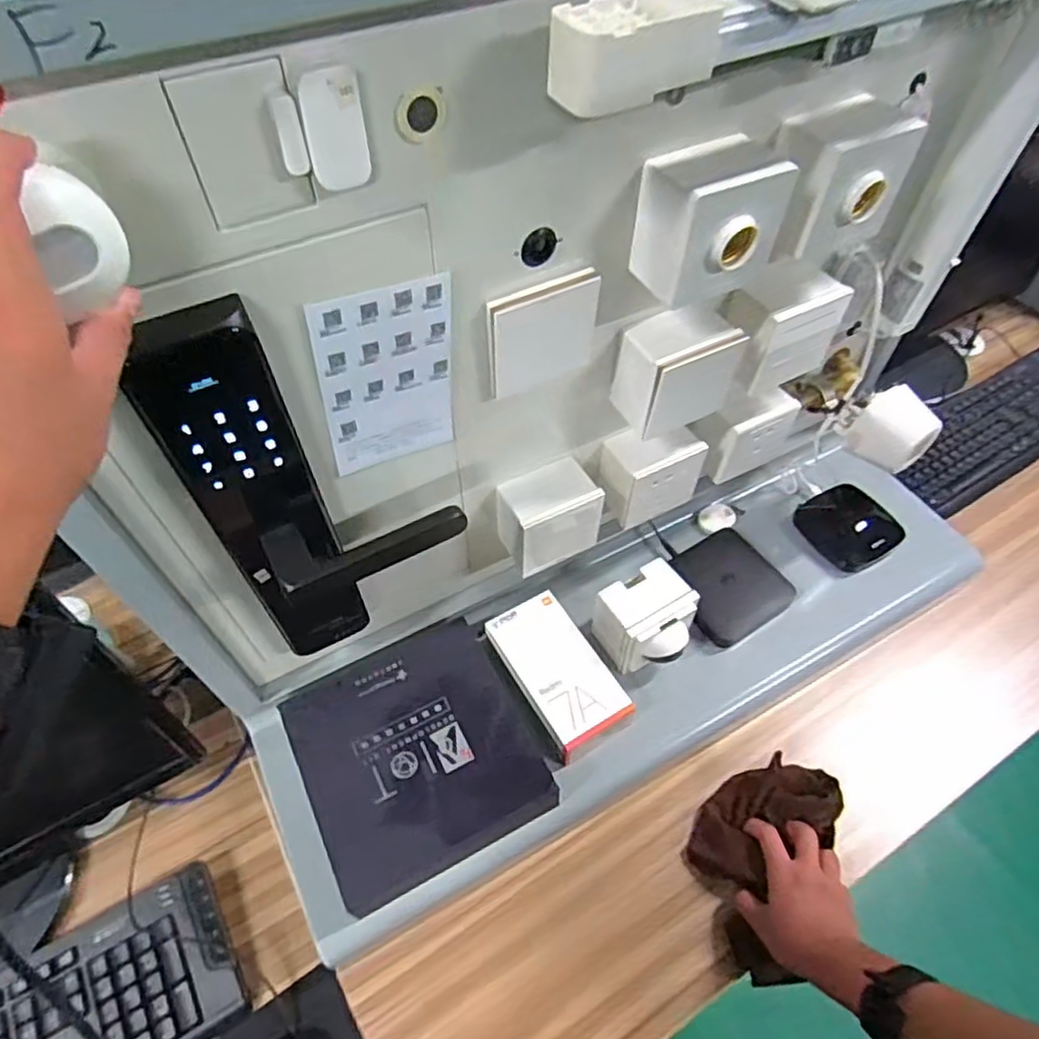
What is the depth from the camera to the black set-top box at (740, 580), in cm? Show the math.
Opposite edges: (702, 539), (761, 628)
True span across the view ~ 12.1 cm
Span in the image = sqrt((761 - 702)**2 + (628 - 539)**2) = 107 px
Focal length ~ 670 px
Distance from the camera = focal length * true span / span in the image = 670 * 12.1 / 107 = 75.8 cm
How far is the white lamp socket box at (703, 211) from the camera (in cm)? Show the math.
Opposite edges: (712, 141), (712, 298)
True span across the view ~ 11.0 cm
Span in the image = 298 - 141 = 157 px
Distance from the camera = focal length * true span / span in the image = 670 * 11.0 / 157 = 46.9 cm
